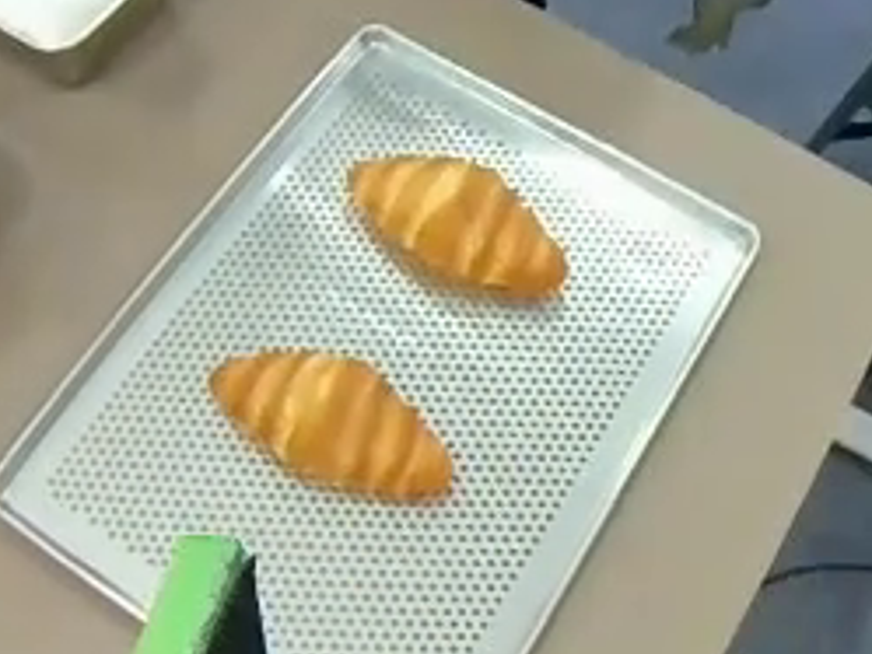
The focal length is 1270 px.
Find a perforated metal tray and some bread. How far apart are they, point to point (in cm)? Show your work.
Perforated metal tray: at (404, 610), depth ≈ 66.4 cm
Bread: at (320, 414), depth ≈ 66.7 cm
Offset across the image ≈ 11.7 cm
Depth offset = 66.7 - 66.4 = 0.3 cm
Total distance = √(offset across the image² + depth offset²) = √(11.7² + 0.3²) = 11.7 cm
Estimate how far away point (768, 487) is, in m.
0.734
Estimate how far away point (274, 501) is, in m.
0.683
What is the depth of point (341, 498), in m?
0.692
